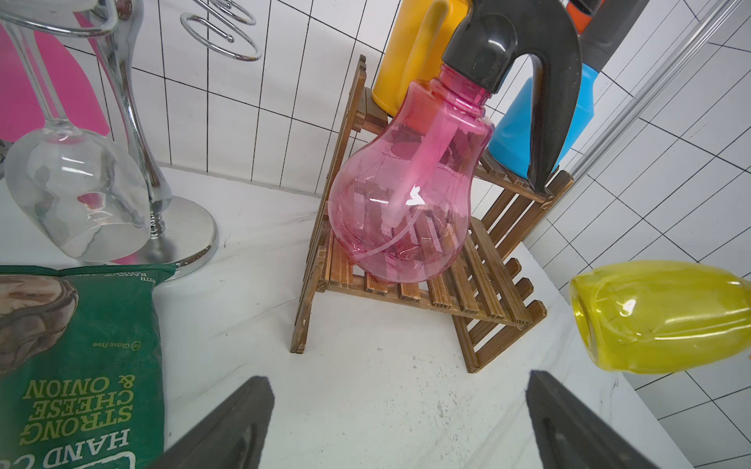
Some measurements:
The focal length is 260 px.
What's the planar correction from the current tool axis to the green crisp bag at x=82, y=398, in centimetres? Leave out the unit. Positive means right and down. (-24.7, 11.7)
Find the distance between the green crisp bag at x=82, y=398 and the camera. I need it in centimetres. Leave out the unit. 21.2
